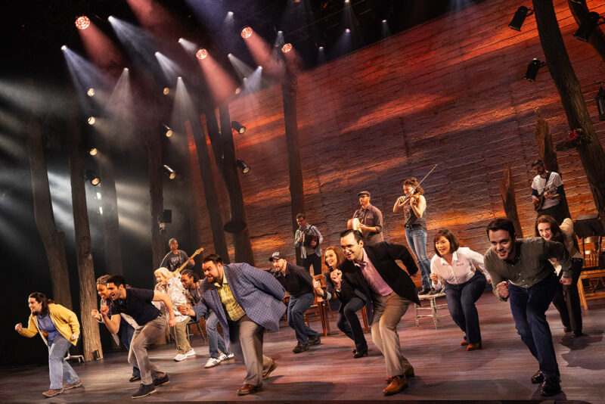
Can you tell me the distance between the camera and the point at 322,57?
37.8ft

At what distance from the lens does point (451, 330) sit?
21.0ft

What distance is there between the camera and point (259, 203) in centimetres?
1262

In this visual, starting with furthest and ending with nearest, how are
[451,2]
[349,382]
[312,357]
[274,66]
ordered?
[274,66]
[451,2]
[312,357]
[349,382]

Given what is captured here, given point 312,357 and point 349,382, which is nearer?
point 349,382

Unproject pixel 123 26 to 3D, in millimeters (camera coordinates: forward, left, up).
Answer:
(10758, 3785, 3705)

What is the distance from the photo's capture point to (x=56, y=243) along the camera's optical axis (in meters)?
10.9

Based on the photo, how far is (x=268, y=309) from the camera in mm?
4887

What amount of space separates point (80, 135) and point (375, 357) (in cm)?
877

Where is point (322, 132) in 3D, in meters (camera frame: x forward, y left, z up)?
(11.63, -0.46, 1.58)

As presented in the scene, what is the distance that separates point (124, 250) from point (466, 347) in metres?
10.4

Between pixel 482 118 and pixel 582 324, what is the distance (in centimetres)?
535

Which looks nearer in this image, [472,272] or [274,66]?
[472,272]

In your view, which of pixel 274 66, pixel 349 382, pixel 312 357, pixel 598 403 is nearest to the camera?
pixel 598 403

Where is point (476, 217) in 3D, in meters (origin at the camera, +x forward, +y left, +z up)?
(9.86, -3.38, -0.30)

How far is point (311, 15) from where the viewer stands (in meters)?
10.4

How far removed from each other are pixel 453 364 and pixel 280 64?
869cm

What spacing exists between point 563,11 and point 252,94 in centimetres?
703

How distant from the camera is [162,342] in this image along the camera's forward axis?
11.0m

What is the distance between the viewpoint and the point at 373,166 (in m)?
11.0

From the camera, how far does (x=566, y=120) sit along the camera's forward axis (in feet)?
29.9

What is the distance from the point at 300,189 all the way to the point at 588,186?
220 inches

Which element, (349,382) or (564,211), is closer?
(349,382)
